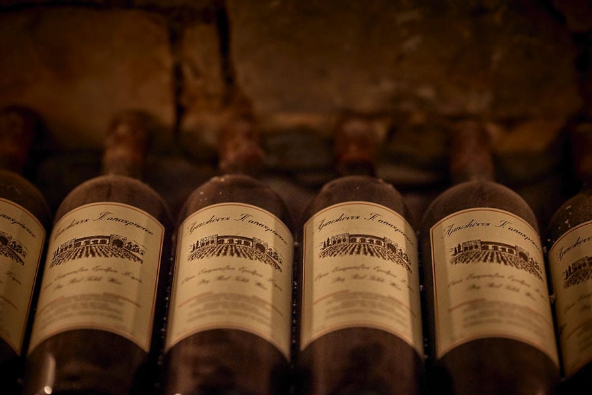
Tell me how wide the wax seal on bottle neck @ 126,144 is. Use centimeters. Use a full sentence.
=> Edge to edge, the wax seal on bottle neck @ 126,144 spans 3.3 centimeters.
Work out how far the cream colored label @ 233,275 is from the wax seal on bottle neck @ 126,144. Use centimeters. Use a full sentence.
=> The segment joining the cream colored label @ 233,275 and the wax seal on bottle neck @ 126,144 has a length of 16.7 centimeters.
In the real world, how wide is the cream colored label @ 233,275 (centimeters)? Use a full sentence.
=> The real width of the cream colored label @ 233,275 is roughly 8.1 centimeters.
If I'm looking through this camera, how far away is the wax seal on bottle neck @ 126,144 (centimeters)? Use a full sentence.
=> The range from the camera to the wax seal on bottle neck @ 126,144 is 90.4 centimeters.
